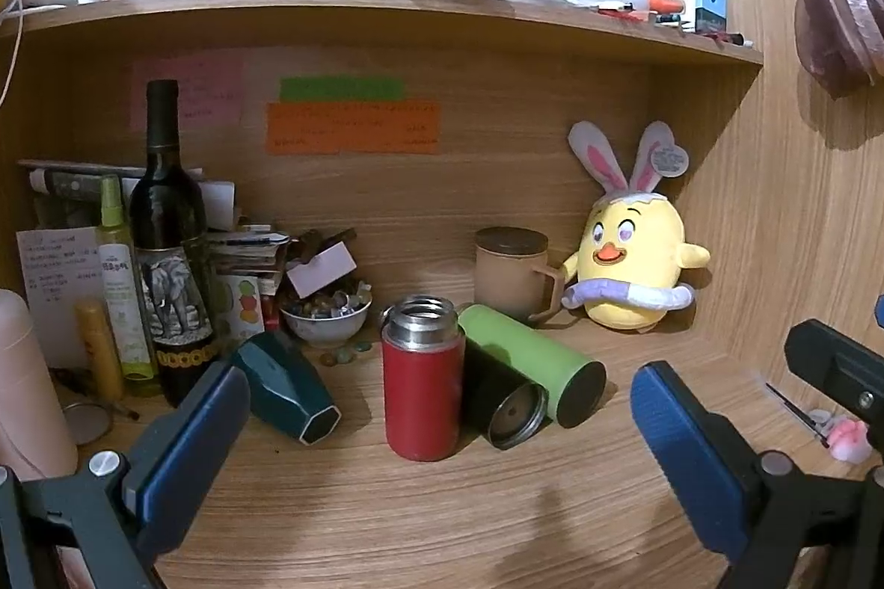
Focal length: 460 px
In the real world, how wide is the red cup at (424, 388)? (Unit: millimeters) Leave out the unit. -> 58
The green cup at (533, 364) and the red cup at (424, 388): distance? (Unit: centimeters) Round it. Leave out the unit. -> 12
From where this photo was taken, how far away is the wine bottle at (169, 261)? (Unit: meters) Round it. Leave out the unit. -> 0.33
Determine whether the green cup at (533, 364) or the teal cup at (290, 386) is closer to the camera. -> teal cup
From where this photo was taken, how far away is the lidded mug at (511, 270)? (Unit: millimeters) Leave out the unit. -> 531
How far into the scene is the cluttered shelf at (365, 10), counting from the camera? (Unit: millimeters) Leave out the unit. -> 311
